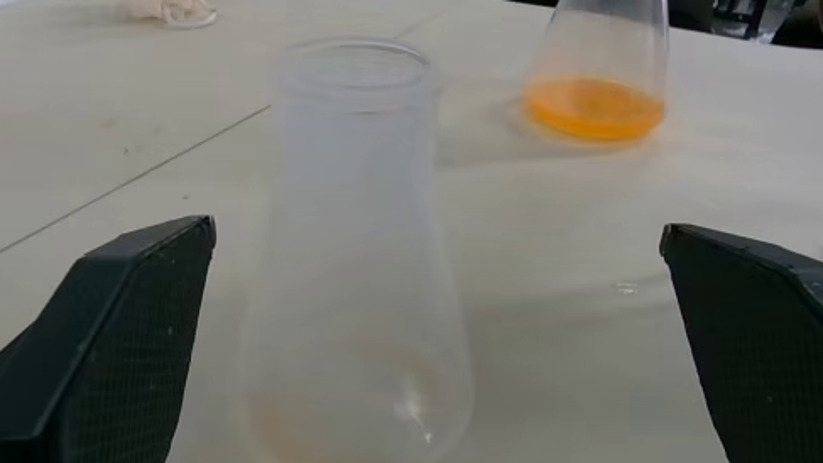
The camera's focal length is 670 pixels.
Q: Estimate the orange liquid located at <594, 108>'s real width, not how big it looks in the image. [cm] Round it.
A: It measures about 4 cm.
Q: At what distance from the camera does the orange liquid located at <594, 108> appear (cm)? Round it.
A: Roughly 43 cm from the viewpoint.
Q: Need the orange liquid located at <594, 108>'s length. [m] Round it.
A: Looks like 0.09 m.
